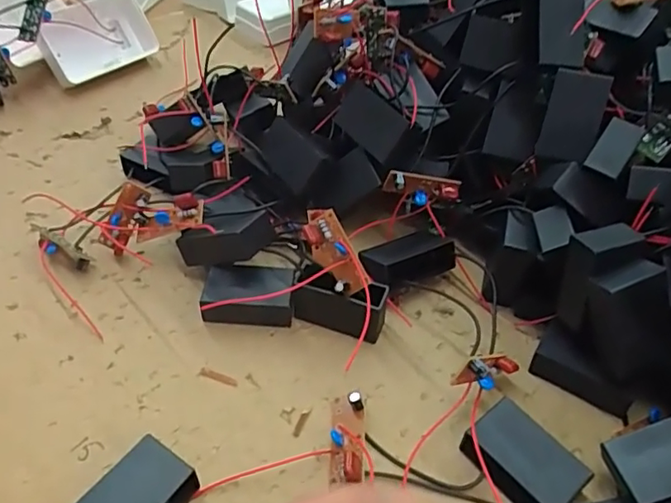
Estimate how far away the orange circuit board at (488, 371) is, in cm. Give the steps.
Endpoints: (453, 377), (518, 370)
Real span ≈ 3.0 cm
Span in pixels = √((518 - 453)² + (377 - 370)²) = 65 px
Focal length ≈ 570 px
Depth = focal length · real span / span in pixels = 570 · 3.0 / 65 = 26.3 cm
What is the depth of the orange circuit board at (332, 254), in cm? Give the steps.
Endpoints: (309, 209), (352, 293)
Real span ≈ 4.9 cm
Span in pixels = √((352 - 309)² + (293 - 209)²) = 94 px
Depth = focal length · real span / span in pixels = 570 · 4.9 / 94 = 29.7 cm
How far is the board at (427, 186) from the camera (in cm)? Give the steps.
Endpoints: (384, 181), (458, 194)
Real span ≈ 4.5 cm
Span in pixels = √((458 - 384)² + (194 - 181)²) = 75 px
Depth = focal length · real span / span in pixels = 570 · 4.5 / 75 = 34.2 cm
